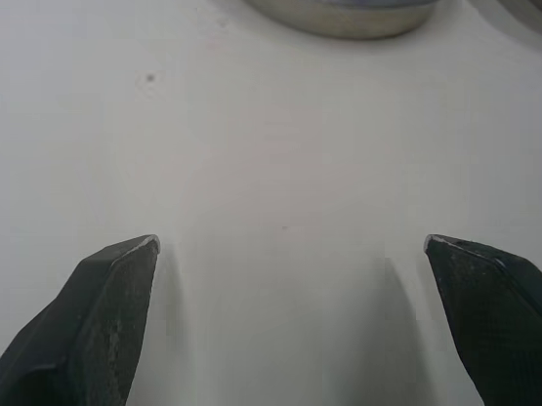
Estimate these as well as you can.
### How much distance separates the camera from the spot at pixel (217, 63)?
[1] 5 in
[2] 9 in
[1] 5 in

### Can you tell me which is farther away, the spot at pixel (229, 351) or the spot at pixel (509, 269)?
[1] the spot at pixel (509, 269)
[2] the spot at pixel (229, 351)
[2] the spot at pixel (229, 351)

### The spot at pixel (234, 134) or the spot at pixel (415, 307), farther from camera?
[1] the spot at pixel (415, 307)
[2] the spot at pixel (234, 134)
[2] the spot at pixel (234, 134)

### Work out how far the spot at pixel (352, 372) is from the camera's viewpoint. A rough figure will do.
4 in

### Depth reading at the spot at pixel (198, 299)?
[1] 2 in
[2] 4 in
[2] 4 in

